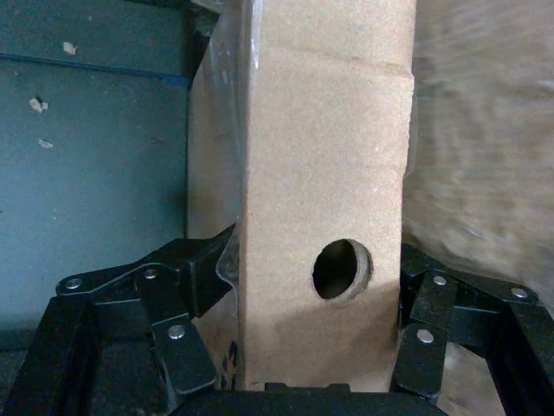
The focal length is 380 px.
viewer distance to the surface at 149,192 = 27.7 cm
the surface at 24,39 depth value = 22.9 cm
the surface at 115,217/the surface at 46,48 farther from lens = The surface at 115,217
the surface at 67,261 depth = 26.2 cm
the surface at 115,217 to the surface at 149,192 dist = 3.0 cm
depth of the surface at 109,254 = 27.1 cm
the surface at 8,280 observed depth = 25.0 cm
